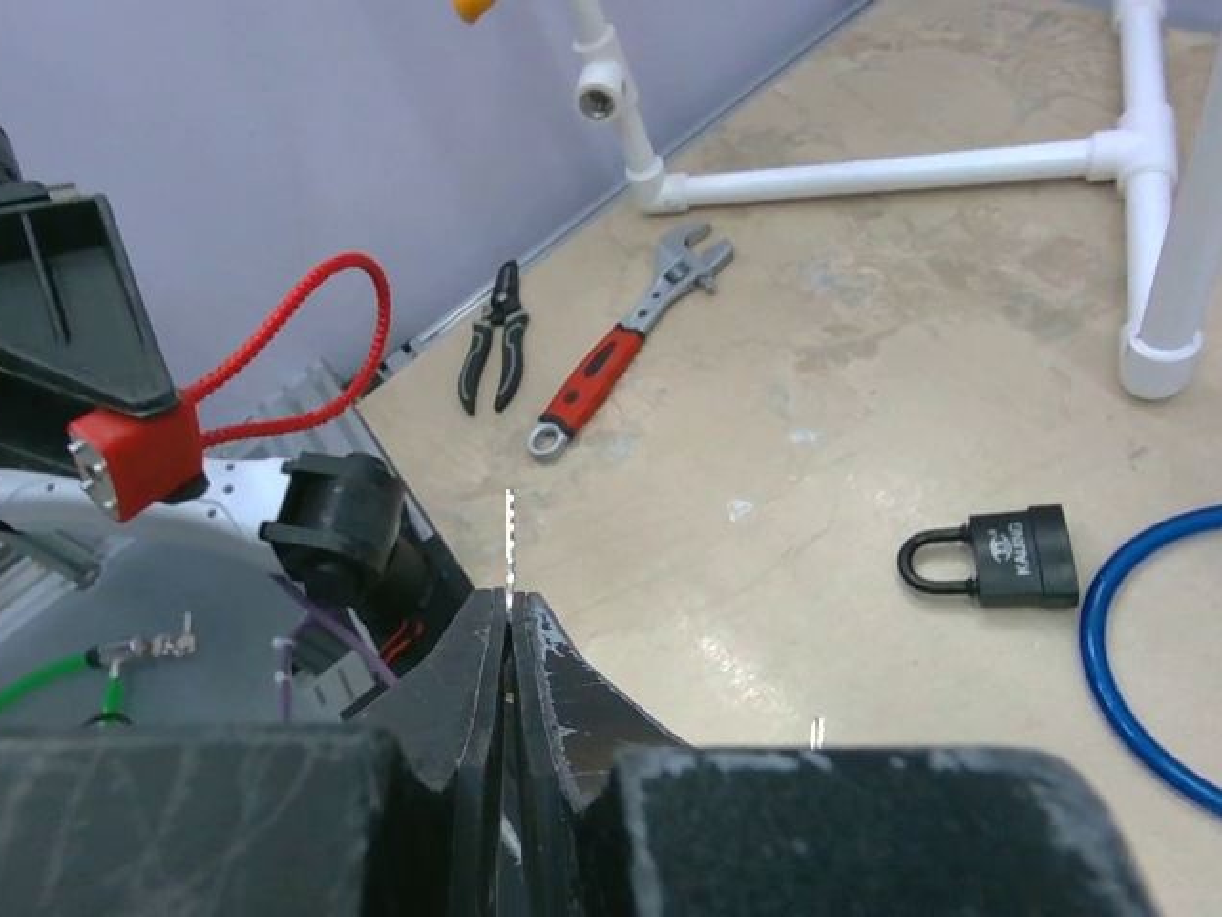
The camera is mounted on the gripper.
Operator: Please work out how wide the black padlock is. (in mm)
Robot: around 53 millimeters
